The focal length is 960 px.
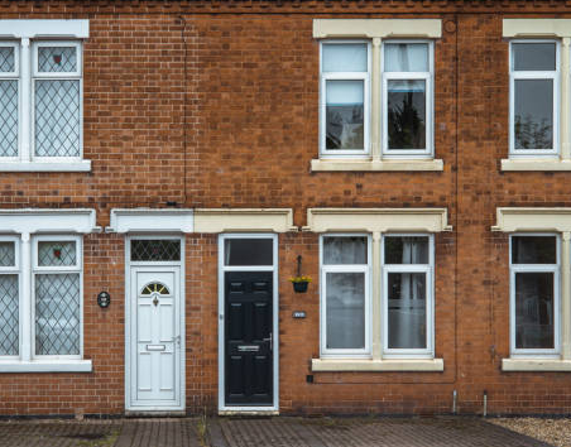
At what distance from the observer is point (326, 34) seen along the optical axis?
1542 centimetres

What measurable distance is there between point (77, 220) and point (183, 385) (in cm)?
313

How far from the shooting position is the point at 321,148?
15.5 meters

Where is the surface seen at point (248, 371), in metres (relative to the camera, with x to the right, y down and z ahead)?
(-0.60, 2.38, 15.30)

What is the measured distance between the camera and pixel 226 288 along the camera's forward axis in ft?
50.5

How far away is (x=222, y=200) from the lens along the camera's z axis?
15.3 metres

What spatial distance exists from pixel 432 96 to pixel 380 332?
3936 millimetres

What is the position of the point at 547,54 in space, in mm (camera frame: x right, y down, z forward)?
(4321, -2779, 15730)

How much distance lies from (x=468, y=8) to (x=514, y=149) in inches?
95.3

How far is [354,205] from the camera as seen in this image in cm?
1540

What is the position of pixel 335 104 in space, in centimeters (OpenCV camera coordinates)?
(82, -195, 1565)

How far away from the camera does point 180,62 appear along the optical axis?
15407mm

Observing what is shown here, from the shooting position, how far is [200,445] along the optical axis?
1272 cm

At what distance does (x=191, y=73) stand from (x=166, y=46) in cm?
60

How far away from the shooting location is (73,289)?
606 inches

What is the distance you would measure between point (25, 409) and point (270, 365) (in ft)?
12.9

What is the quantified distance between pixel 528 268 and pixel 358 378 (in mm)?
3324

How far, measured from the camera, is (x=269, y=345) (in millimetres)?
15345
